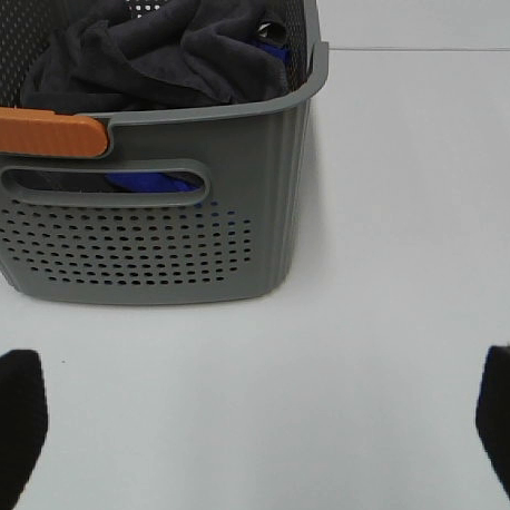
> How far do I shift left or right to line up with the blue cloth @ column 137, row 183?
left by 9.6 centimeters
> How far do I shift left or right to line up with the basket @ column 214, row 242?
left by 3.0 centimeters
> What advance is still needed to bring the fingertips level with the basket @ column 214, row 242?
about 25.0 centimeters
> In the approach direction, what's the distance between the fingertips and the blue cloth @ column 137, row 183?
about 32.9 centimeters
